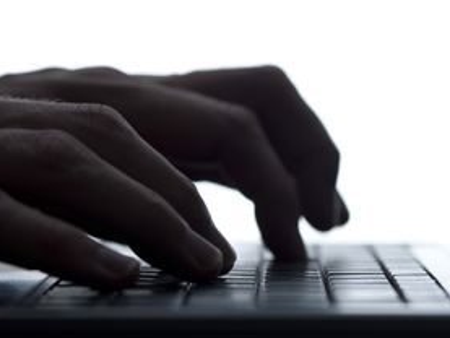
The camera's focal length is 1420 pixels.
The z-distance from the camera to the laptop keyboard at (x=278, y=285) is 39.6 cm.
